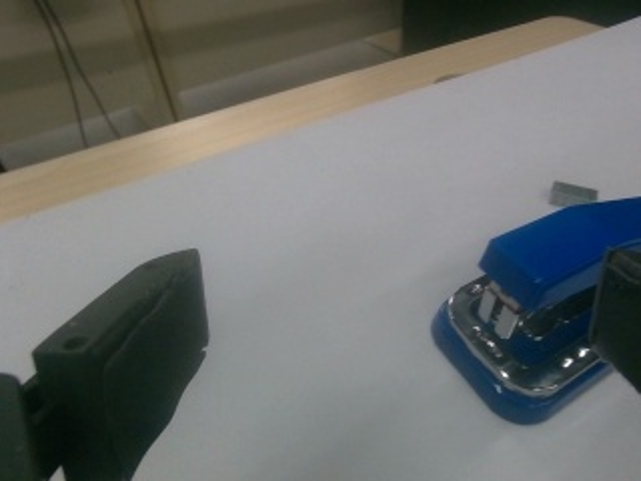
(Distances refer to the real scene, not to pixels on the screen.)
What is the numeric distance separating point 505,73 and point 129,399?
387 millimetres

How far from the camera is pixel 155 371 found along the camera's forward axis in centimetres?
7.3

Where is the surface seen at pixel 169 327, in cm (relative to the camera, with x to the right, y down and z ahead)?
(-2.6, 1.5, 7.7)

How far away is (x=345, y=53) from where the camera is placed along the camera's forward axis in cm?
156.6

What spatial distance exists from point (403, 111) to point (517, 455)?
248 mm

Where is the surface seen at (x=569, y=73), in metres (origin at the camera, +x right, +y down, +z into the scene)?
(0.213, -0.143, 0.354)

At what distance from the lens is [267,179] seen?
27.2cm

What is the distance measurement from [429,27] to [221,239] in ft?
4.154

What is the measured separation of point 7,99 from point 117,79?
10.23 inches

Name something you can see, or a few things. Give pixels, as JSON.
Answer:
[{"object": "stapler", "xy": [569, 301]}]

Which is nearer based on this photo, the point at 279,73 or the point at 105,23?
the point at 105,23

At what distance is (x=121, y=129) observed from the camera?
51.70 inches

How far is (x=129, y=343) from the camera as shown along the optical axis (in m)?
0.067

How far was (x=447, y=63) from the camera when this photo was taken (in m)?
0.436

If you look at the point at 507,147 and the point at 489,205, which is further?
the point at 507,147

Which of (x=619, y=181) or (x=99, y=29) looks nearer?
(x=619, y=181)

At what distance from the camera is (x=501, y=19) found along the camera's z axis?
0.962 meters

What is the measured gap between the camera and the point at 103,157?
1.123 feet
